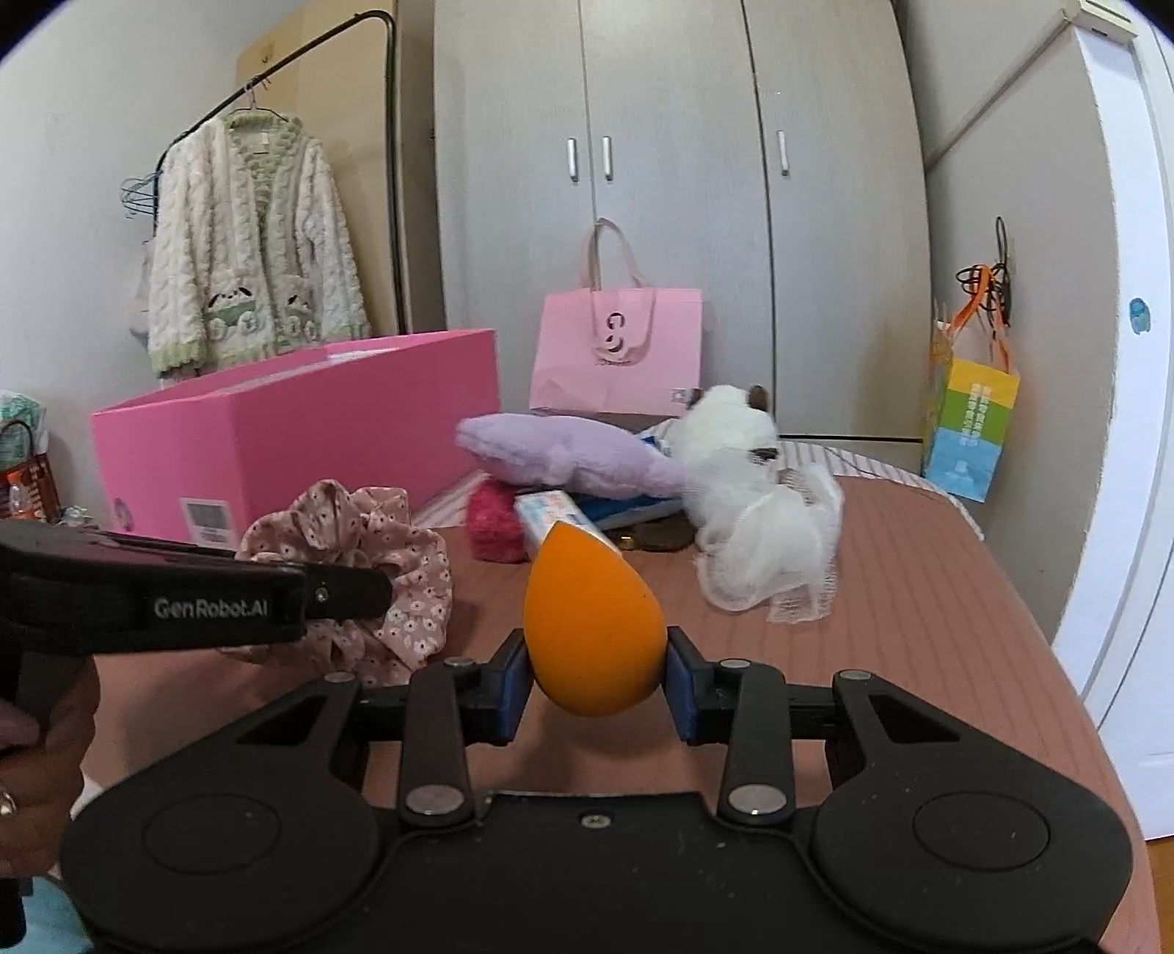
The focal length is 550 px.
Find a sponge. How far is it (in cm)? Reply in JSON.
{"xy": [591, 624], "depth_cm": 11.5}
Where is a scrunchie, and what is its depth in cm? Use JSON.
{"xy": [420, 590], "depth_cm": 17.5}
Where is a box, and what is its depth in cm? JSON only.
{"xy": [294, 434], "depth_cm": 20.8}
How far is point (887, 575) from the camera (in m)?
0.212
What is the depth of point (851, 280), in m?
0.781
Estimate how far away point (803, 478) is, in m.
0.204
